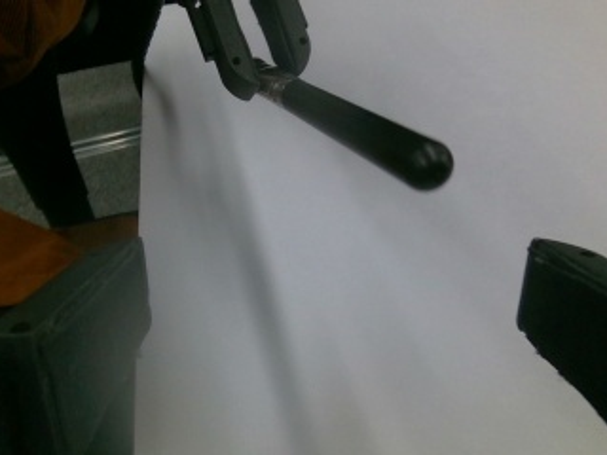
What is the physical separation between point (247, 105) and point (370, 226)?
156 millimetres

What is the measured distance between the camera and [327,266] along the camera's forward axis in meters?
0.244

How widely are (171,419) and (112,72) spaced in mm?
1855

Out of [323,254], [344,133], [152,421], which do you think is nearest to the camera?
[344,133]

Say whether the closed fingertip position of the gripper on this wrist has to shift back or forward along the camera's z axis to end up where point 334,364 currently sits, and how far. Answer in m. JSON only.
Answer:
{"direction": "forward", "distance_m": 0.096}

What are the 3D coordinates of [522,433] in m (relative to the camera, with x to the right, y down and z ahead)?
(0.098, 0.093, 0.185)

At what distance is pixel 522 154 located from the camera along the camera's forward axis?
28.8 centimetres

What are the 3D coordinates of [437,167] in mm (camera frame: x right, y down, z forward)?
(28, -13, 87)

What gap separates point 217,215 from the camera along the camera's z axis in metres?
0.271

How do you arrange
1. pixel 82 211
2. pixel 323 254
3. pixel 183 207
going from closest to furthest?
pixel 323 254, pixel 183 207, pixel 82 211

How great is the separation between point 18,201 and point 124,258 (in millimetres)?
1428

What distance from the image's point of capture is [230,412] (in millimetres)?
197

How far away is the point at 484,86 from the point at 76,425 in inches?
14.16

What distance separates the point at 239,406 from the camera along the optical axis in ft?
0.652

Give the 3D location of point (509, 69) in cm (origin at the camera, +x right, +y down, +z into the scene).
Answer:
(17.3, -13.4, 34.8)

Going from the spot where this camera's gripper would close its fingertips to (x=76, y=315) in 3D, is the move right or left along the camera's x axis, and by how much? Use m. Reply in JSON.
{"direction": "left", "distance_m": 0.042}

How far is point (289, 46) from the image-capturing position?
156 millimetres

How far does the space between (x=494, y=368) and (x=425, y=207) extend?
0.342 ft

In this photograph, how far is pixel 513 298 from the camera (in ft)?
0.736

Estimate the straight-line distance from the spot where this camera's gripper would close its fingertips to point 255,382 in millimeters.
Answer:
120

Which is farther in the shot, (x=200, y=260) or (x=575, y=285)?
(x=200, y=260)

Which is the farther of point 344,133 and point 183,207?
point 183,207

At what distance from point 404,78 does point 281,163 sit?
0.459 feet

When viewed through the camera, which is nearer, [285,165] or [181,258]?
[181,258]

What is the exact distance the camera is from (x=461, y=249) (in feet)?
0.803

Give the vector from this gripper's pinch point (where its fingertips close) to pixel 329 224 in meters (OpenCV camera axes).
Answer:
(0.009, -0.010, 0.149)

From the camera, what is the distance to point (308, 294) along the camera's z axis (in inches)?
9.17
